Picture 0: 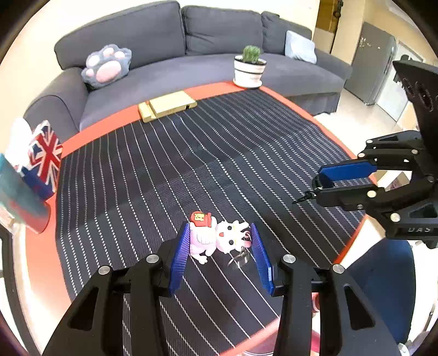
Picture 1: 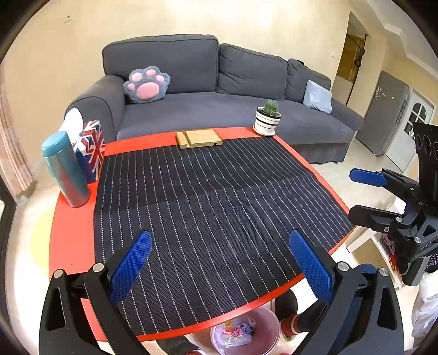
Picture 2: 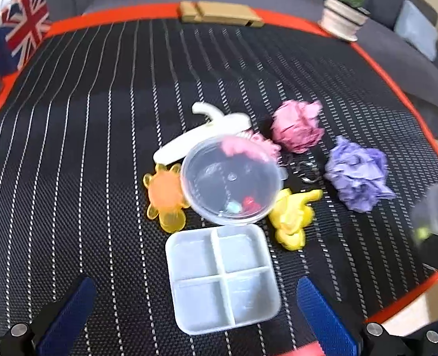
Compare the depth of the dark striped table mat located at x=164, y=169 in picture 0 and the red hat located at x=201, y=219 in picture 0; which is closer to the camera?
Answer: red hat
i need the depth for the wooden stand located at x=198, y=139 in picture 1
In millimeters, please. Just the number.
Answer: 485
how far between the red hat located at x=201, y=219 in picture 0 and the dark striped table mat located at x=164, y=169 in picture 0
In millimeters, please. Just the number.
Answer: 156
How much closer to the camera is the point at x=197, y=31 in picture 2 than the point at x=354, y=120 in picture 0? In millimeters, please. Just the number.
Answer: 1126
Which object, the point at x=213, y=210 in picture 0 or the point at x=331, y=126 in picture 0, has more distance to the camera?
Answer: point at x=331, y=126 in picture 0
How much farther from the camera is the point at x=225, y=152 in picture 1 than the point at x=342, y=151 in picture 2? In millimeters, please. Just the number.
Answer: 305
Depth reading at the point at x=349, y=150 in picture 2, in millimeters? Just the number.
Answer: 171
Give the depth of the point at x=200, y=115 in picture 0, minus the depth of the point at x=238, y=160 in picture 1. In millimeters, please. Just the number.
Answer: -120
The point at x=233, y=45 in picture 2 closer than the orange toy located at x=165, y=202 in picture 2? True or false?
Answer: False
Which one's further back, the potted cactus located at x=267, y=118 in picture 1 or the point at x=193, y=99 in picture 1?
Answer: point at x=193, y=99 in picture 1
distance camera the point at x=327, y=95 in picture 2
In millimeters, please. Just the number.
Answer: 256
